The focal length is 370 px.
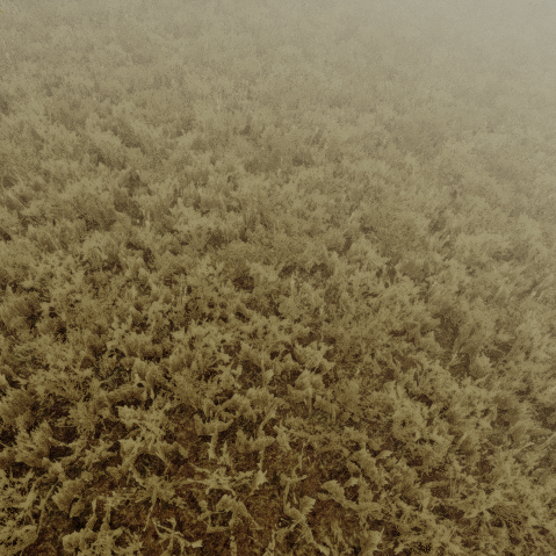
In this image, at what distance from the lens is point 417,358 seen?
15.1ft

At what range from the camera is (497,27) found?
14095mm

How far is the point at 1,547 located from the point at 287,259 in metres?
4.01

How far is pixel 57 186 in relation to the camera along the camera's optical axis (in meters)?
5.61

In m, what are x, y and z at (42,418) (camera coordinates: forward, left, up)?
(3.58, 2.36, -1.41)

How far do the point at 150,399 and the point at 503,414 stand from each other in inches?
156

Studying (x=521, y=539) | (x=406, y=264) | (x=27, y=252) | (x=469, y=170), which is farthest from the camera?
(x=469, y=170)

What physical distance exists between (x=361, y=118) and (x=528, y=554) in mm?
7107

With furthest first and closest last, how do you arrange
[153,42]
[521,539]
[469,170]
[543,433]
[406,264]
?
[153,42] → [469,170] → [406,264] → [543,433] → [521,539]

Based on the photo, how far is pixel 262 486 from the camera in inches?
134

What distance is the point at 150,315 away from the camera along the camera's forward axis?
416 cm

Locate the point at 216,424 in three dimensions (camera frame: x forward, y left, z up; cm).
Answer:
(341, 59, -140)

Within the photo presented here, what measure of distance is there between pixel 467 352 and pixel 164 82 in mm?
7672

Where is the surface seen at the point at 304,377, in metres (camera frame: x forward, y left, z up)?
(4.00, -0.29, -1.10)

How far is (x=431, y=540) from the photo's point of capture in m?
2.98

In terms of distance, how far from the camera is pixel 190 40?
9.88m

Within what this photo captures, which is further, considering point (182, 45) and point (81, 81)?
point (182, 45)

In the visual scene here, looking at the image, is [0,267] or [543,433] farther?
[0,267]

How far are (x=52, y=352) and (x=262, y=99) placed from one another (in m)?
6.72

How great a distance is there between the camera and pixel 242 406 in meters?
3.70

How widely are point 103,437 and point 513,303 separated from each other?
5397 millimetres

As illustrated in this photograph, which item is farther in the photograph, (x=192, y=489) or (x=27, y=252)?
(x=27, y=252)

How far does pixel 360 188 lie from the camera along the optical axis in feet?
21.4
